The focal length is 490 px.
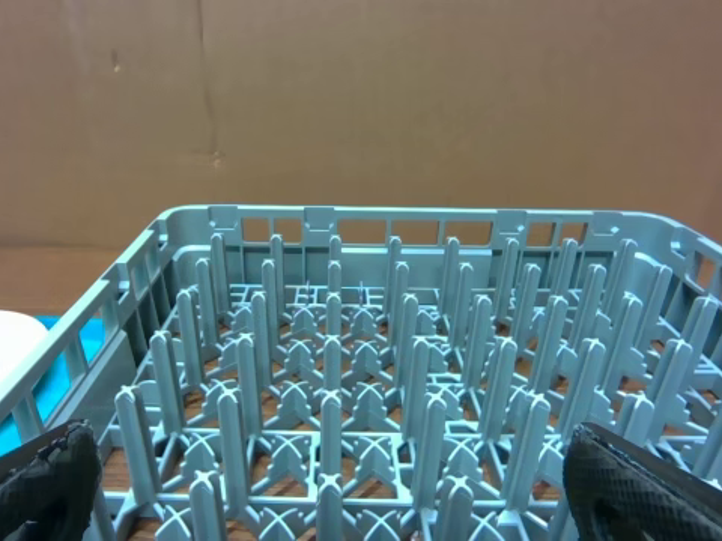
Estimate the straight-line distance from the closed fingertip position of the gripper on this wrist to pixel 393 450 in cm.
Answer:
23.7

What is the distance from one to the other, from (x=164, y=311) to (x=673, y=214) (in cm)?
58.7

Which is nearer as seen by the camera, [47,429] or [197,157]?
[47,429]

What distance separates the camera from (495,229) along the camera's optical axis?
0.476 metres

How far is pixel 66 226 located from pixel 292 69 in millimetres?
355

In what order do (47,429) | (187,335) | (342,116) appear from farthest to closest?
(342,116) → (187,335) → (47,429)

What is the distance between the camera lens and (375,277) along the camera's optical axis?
1.622ft

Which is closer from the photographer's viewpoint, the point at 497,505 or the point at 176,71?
the point at 497,505

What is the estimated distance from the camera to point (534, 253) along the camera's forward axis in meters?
0.485

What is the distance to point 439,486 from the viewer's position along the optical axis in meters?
0.289

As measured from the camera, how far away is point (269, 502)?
0.883 feet

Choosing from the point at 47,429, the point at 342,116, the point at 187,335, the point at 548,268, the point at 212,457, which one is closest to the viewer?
the point at 47,429

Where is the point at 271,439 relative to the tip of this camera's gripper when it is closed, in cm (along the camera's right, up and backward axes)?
(-5.4, -7.9, -22.8)

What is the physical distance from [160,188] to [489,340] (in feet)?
1.384

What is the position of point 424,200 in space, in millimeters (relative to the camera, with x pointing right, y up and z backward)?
(76, 84, -594)

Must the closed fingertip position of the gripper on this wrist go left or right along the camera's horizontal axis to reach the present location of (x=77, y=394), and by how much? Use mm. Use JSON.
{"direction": "left", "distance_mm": 167}

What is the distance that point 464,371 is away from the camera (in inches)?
14.99

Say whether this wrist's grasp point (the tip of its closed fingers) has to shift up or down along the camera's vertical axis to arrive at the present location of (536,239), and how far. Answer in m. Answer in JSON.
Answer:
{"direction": "up", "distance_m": 0.065}

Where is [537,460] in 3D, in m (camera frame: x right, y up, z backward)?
(0.091, -0.098, -0.258)

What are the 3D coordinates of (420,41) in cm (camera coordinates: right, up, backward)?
(6.2, 24.1, -51.5)

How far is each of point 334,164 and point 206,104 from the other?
160 millimetres

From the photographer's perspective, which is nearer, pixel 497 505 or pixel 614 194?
pixel 497 505

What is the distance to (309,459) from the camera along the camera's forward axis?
0.315 metres

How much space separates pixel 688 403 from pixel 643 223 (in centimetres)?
17.0

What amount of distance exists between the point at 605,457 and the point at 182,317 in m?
0.320

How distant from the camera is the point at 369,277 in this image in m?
0.495

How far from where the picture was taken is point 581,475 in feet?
0.301
